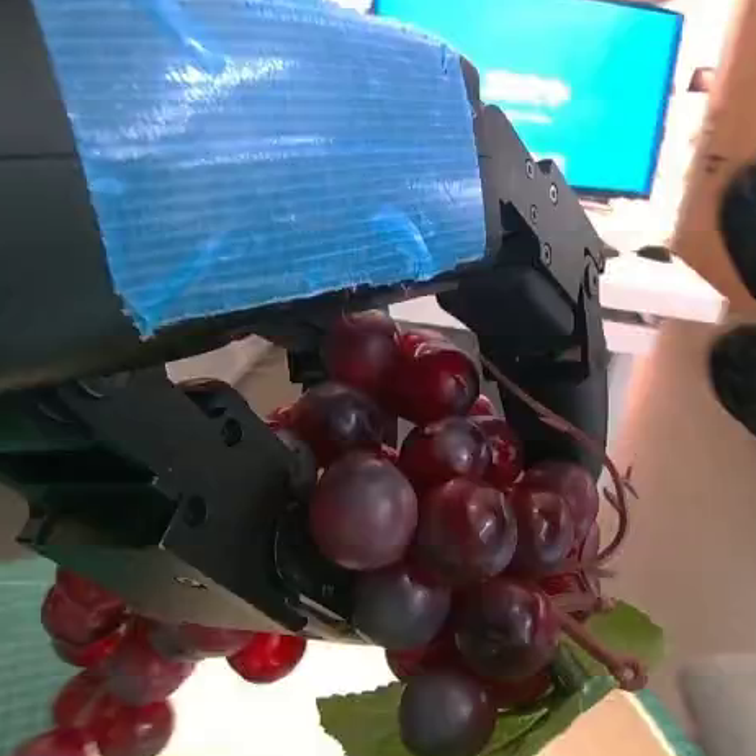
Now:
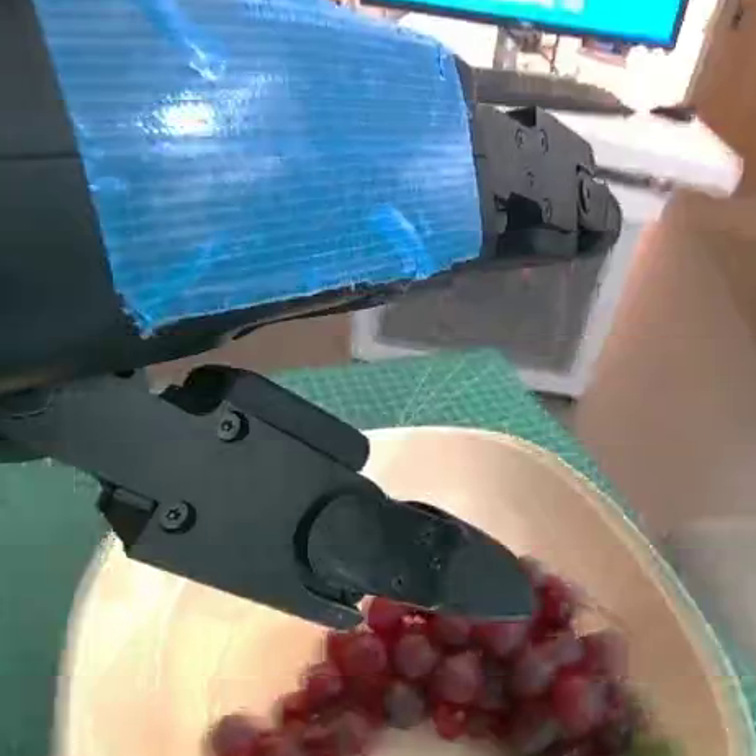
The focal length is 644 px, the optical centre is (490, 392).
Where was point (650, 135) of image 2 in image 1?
[636, 273]
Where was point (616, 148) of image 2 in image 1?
[605, 286]
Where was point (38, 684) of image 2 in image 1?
out of view
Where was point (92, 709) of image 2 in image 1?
out of view
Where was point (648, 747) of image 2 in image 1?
out of view
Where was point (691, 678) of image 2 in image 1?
out of view
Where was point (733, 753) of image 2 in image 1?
out of view
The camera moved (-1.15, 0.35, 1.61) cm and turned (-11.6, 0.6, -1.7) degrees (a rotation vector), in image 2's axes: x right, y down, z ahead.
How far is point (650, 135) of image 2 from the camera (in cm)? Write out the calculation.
In image 1: (636, 273)
Lens distortion: small
With the camera's turn undone = (636, 273) rotated by (11.6, -0.6, 1.7) degrees = (643, 136)
Disparity in x = 643 - 650 = -7 px, too small to triangulate
Estimated depth ≈ 121.8 cm
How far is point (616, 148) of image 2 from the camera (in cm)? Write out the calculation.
In image 1: (605, 286)
Lens distortion: small
With the camera's turn undone = (605, 286) rotated by (11.6, -0.6, 1.7) degrees = (610, 150)
Disparity in x = 610 - 616 = -6 px, too small to triangulate
Estimated depth ≈ 113.6 cm
